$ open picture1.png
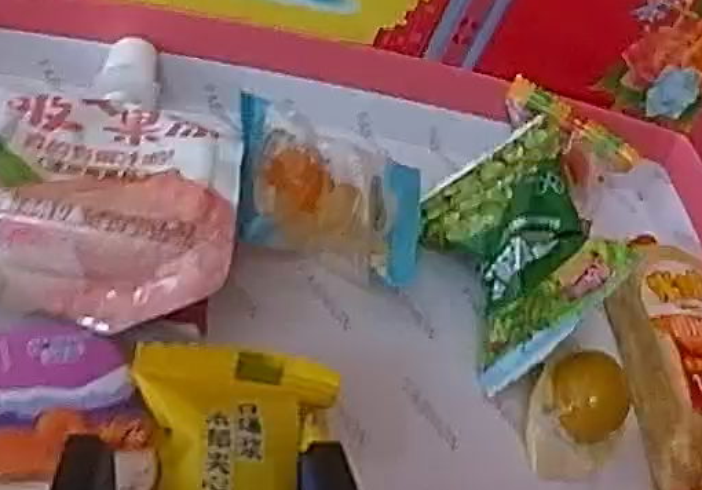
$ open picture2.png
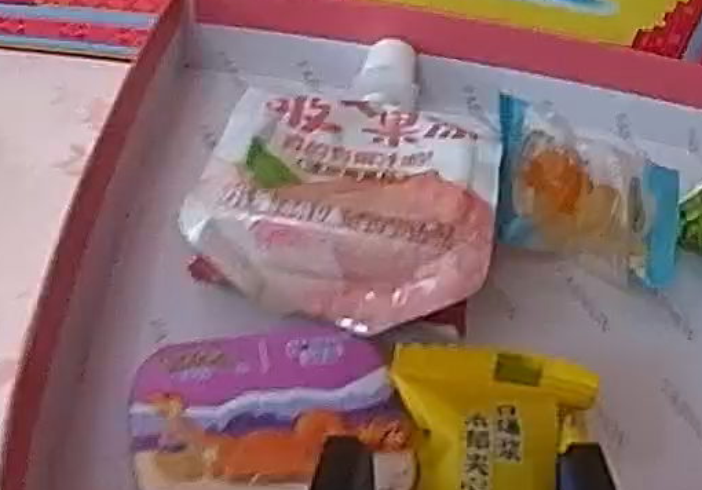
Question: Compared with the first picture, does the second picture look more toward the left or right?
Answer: Left.

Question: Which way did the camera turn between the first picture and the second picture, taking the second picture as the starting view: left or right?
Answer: Right.

